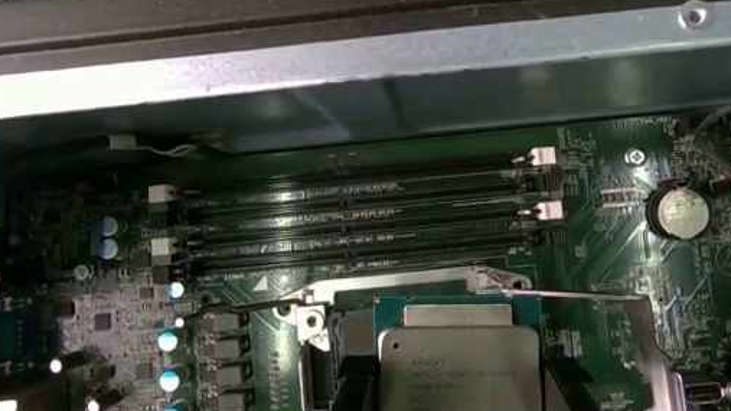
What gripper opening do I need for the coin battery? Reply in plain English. Approximately 2.4 centimeters.
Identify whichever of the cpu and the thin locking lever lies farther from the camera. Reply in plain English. Looks like the thin locking lever.
